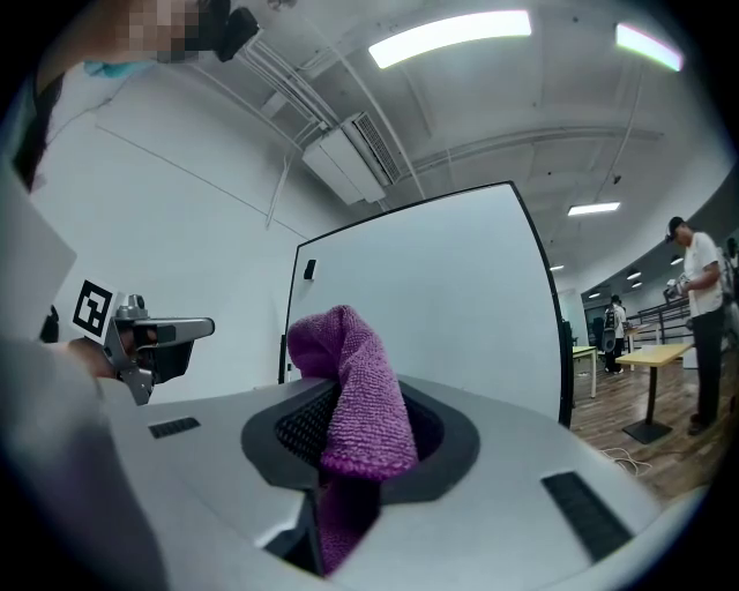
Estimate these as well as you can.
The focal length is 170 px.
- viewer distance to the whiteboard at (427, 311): 2 ft
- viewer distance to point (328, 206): 7 ft
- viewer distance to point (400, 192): 9 ft
